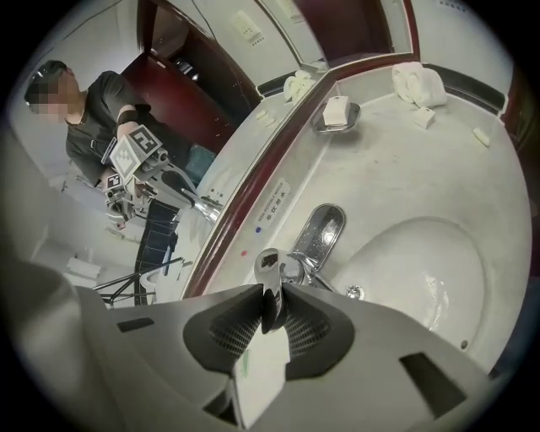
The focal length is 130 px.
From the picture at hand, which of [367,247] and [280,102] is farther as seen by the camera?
[280,102]

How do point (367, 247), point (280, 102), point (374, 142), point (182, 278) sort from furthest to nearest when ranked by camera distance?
point (280, 102) > point (182, 278) > point (374, 142) > point (367, 247)

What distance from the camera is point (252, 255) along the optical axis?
0.254 metres

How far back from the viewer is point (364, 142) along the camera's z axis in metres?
0.233

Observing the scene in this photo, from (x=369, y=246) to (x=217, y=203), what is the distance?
12.64 inches

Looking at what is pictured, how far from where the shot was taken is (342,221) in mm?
214

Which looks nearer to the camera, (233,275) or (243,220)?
(243,220)

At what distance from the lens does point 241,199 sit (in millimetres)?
186

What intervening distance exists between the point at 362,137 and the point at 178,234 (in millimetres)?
851

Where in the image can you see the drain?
(355,293)

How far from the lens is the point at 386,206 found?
17.9 centimetres

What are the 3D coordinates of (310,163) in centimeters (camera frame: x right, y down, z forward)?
(8.7, -12.4, 26.6)

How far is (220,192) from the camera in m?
0.479

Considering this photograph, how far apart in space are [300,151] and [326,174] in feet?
0.265

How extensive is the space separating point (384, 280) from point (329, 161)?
263 mm

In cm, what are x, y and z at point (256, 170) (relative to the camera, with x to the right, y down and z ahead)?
(-2.3, -7.2, 18.5)

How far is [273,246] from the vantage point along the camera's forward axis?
268mm

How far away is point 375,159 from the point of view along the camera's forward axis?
0.210 metres
